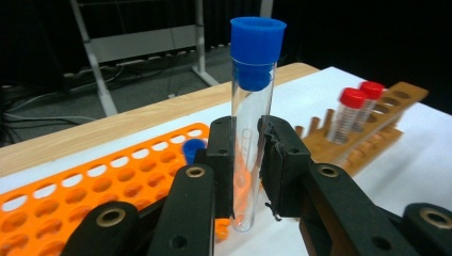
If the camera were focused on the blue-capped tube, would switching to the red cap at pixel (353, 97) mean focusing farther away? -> yes
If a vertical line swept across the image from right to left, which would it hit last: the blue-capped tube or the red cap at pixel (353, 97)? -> the blue-capped tube
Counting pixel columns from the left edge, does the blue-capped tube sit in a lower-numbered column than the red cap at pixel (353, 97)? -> yes
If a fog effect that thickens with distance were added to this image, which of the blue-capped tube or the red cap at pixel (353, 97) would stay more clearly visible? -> the blue-capped tube
